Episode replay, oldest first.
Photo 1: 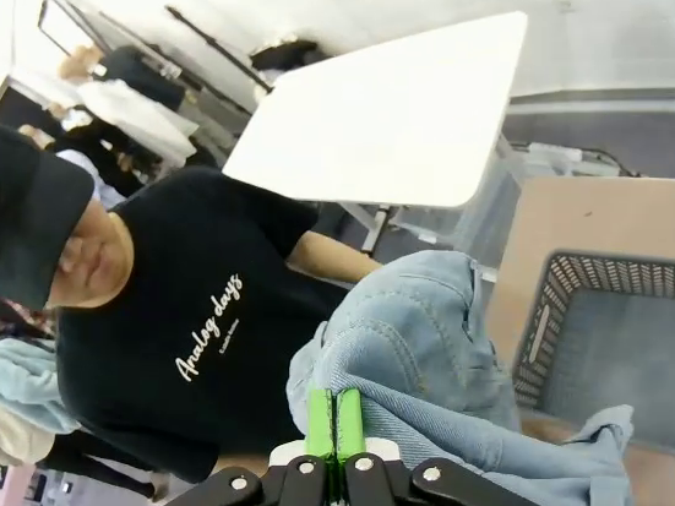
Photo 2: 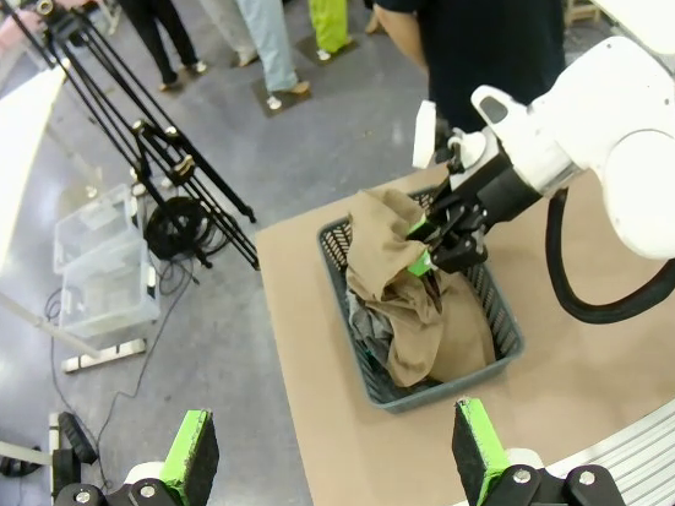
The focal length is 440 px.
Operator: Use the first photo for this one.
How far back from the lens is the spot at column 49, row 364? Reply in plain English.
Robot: Maybe 153.6 centimeters.
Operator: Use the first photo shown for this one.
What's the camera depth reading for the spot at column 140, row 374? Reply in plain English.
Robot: 47.3 centimeters, roughly.
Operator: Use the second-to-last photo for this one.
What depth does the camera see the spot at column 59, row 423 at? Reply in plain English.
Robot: Around 148.9 centimeters.
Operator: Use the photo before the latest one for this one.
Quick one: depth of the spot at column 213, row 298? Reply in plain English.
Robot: That's 52.1 centimeters.
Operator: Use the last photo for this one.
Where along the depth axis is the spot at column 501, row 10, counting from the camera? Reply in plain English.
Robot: 66.4 centimeters, roughly.
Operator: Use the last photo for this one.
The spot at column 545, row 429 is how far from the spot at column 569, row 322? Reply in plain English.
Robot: approx 17.7 centimeters
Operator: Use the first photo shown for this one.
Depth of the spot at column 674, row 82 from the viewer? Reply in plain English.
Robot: Maybe 96.0 centimeters.
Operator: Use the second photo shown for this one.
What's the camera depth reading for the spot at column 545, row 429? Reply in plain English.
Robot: 59.3 centimeters from the camera.
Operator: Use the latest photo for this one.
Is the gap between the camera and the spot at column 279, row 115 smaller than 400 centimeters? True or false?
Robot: true
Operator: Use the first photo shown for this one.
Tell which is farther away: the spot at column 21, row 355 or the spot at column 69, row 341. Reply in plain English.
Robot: The spot at column 21, row 355 is deeper.
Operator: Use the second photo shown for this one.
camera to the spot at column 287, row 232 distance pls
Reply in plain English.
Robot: Roughly 83.3 centimeters from the viewpoint.
